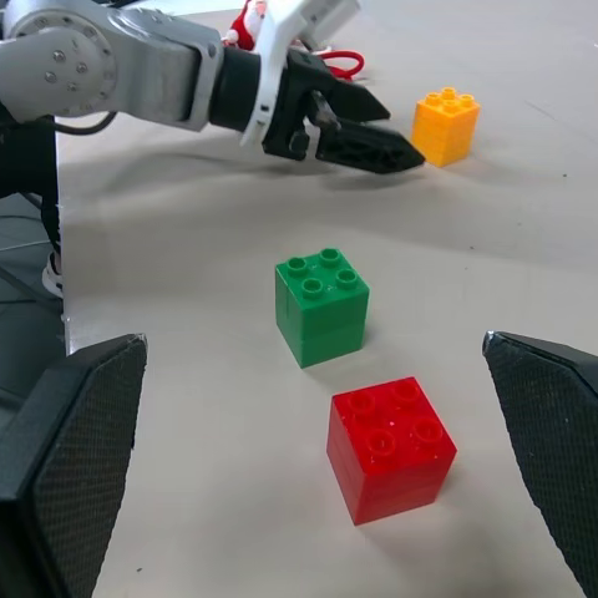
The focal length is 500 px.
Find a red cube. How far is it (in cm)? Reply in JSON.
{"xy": [390, 445], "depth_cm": 14.8}
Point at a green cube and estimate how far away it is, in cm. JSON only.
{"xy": [320, 293], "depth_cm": 19.8}
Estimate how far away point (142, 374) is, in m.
0.098
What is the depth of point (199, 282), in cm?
26.2
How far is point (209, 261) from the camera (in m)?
0.275
